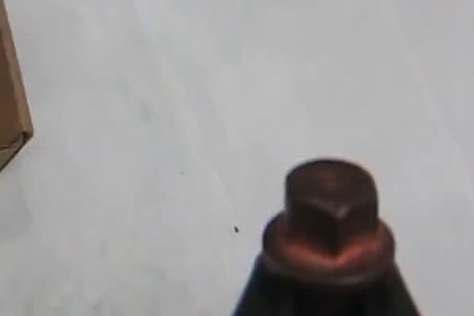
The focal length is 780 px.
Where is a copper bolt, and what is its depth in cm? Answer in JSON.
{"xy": [329, 237], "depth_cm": 9.5}
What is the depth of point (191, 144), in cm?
46.8
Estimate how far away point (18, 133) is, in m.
0.343
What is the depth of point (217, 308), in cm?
42.5
